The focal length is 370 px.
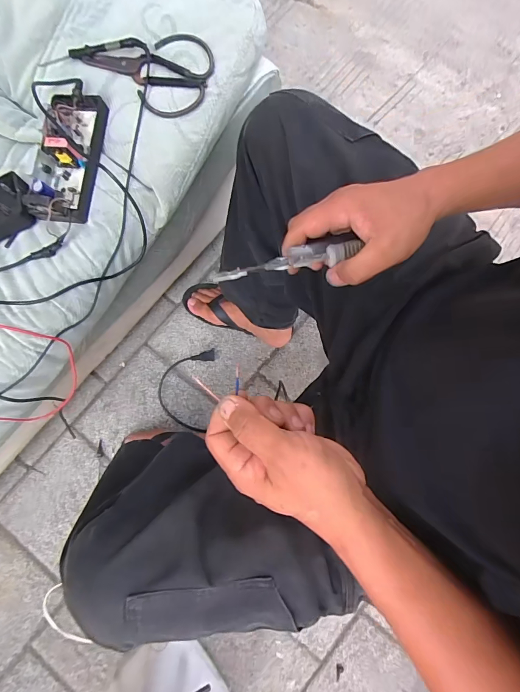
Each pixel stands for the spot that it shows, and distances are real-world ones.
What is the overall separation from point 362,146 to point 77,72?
0.402 meters

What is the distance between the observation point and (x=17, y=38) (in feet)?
1.719

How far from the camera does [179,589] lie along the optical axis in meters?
0.324

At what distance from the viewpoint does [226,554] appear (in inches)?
13.29

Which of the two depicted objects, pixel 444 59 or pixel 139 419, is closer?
pixel 139 419

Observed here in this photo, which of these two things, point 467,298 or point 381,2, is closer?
point 467,298

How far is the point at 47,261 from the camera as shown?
494 mm

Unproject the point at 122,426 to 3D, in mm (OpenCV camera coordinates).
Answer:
(-313, 184, 835)

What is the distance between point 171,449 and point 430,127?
104.4 centimetres

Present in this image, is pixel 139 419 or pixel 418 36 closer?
pixel 139 419

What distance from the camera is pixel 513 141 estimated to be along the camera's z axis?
1.079 ft

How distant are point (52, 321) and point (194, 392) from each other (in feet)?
1.315

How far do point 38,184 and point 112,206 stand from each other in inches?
3.53

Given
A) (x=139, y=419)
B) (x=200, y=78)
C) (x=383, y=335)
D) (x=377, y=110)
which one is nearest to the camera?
(x=383, y=335)

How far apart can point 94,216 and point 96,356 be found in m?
0.322

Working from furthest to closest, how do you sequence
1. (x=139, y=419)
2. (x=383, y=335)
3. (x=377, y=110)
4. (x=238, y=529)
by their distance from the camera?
1. (x=377, y=110)
2. (x=139, y=419)
3. (x=383, y=335)
4. (x=238, y=529)

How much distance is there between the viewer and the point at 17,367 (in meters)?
0.494

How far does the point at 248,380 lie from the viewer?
2.840ft

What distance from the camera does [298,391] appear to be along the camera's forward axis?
34.15 inches

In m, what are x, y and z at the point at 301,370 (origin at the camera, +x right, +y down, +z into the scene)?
(0.098, 0.057, 0.876)

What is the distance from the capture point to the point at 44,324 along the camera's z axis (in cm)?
49.6

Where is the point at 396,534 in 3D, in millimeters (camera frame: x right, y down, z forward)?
(103, 142, 277)

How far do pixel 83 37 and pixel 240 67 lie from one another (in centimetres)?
22.4
